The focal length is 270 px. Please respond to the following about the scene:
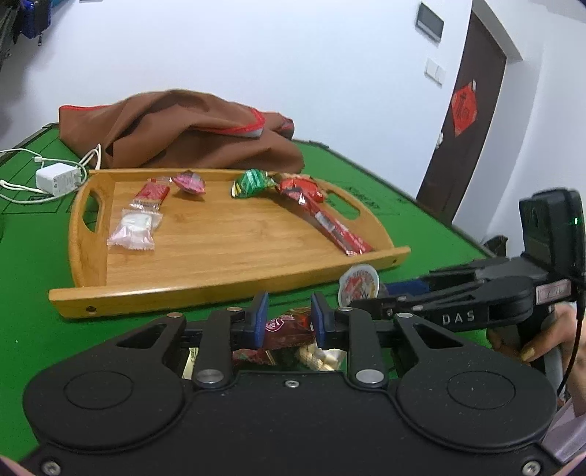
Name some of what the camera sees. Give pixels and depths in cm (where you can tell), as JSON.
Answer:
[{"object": "white charger", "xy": [55, 179]}, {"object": "red snack packet", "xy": [289, 328], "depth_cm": 14.0}]

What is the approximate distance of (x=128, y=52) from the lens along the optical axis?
575mm

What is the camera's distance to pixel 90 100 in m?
0.593

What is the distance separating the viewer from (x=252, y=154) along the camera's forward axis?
438 millimetres

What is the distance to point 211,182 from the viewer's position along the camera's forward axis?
1.321ft

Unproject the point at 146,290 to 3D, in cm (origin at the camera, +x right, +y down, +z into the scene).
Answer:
(-10.1, 4.1, 16.7)

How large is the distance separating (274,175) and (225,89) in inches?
21.69

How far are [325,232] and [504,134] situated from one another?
2.371 meters

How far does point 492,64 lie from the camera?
1.439 meters

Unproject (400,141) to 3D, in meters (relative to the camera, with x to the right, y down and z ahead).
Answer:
(0.538, -0.445, 1.235)

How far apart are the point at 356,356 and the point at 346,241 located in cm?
25.9

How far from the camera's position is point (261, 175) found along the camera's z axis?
39.2 centimetres

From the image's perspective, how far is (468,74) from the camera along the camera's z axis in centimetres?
140.5

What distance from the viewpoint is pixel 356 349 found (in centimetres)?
7.3

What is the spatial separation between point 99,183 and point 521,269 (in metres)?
0.449

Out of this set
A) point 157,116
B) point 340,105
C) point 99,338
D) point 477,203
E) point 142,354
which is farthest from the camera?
point 477,203

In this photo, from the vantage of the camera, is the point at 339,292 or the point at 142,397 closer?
the point at 142,397

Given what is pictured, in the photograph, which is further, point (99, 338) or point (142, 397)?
point (99, 338)
